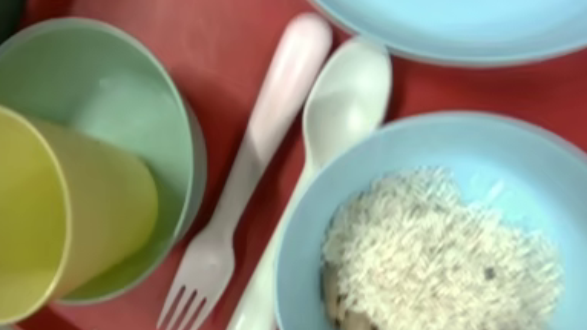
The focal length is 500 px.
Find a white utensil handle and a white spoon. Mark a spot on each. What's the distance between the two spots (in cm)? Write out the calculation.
White utensil handle: pixel (305, 40), depth ≈ 21.4 cm
White spoon: pixel (347, 102), depth ≈ 20.9 cm
Difference in the image plane ≈ 3.2 cm
Depth difference = 21.4 - 20.9 = 0.5 cm
Total distance = sqrt(difference in the image plane^2 + depth difference^2) = sqrt(3.2^2 + 0.5^2) = 3.2 cm
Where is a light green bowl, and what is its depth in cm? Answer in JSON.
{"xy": [74, 74], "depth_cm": 23.5}
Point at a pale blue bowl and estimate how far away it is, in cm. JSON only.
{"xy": [561, 197], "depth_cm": 16.7}
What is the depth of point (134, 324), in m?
0.254
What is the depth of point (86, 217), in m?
0.169
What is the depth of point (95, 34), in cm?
20.5
